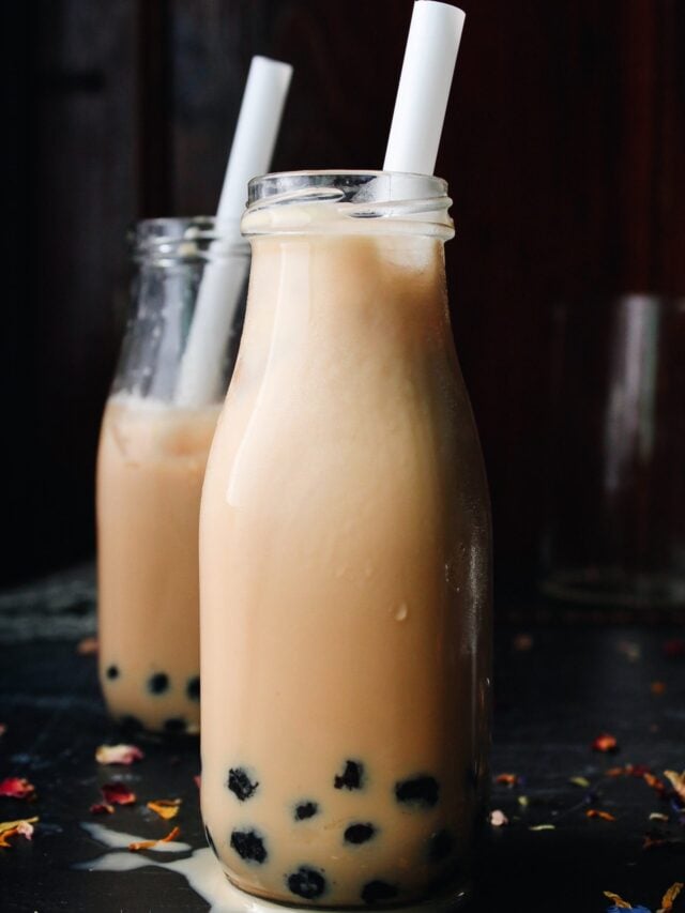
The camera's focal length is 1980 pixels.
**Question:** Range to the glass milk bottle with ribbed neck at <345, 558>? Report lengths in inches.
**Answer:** 17.7

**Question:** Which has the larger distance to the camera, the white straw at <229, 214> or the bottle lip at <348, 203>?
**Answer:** white straw

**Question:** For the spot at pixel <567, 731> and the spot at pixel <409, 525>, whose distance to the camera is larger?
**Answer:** spot at pixel <567, 731>

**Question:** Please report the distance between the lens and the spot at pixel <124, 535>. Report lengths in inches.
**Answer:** 23.7

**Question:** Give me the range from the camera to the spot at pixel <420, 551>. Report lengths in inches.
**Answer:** 17.8

